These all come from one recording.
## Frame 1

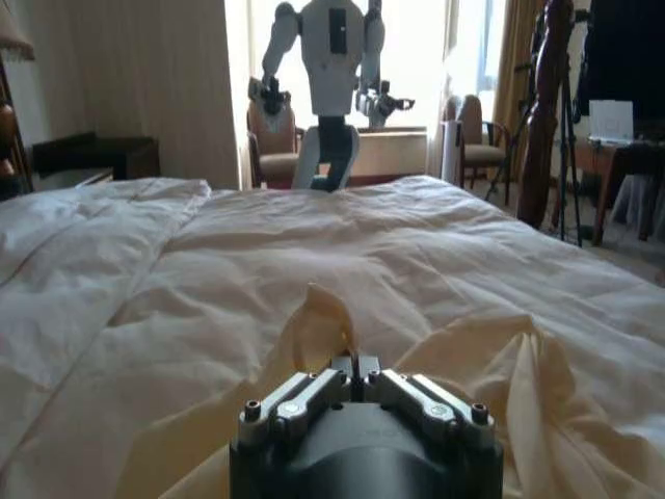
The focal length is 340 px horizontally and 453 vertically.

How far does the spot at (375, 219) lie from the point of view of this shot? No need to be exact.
3 feet.
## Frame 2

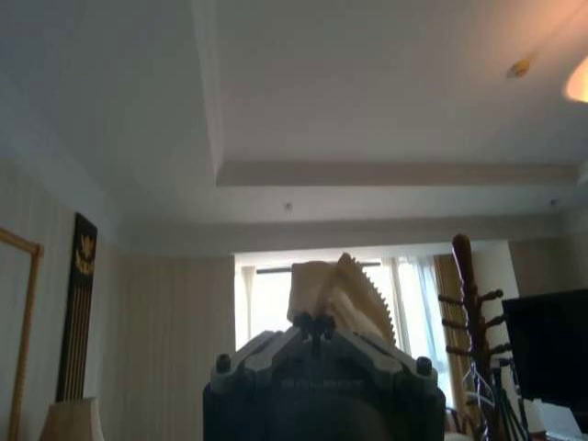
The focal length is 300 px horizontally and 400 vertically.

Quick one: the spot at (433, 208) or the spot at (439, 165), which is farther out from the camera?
The spot at (433, 208).
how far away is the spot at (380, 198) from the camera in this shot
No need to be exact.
11 feet.
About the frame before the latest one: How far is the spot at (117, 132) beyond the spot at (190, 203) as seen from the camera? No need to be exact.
5 feet.
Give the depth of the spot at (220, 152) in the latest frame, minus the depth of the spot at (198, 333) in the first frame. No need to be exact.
6 feet.
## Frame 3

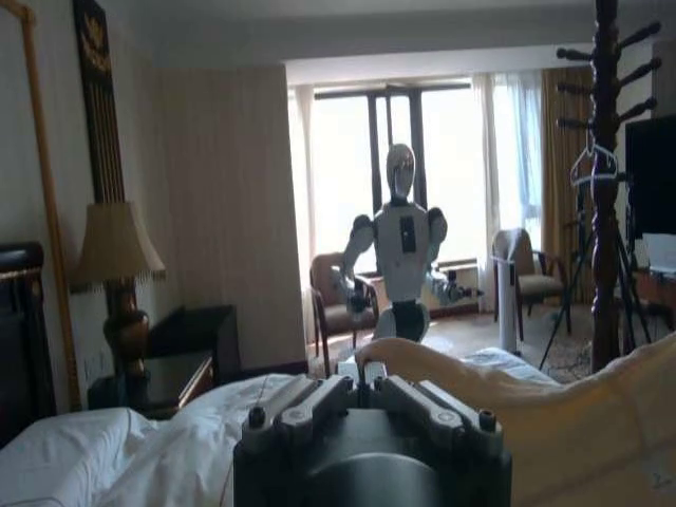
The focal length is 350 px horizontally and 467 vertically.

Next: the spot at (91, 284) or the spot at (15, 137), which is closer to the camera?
The spot at (15, 137).
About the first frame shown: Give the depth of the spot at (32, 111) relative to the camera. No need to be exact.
7 feet.
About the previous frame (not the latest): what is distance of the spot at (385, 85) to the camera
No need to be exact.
7 feet.
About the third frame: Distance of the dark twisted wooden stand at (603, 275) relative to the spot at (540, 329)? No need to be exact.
10 feet.
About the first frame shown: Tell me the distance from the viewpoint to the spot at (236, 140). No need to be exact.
10 feet.
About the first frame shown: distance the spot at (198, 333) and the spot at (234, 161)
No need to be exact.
9 feet.
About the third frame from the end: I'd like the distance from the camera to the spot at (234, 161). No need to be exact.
10 feet.
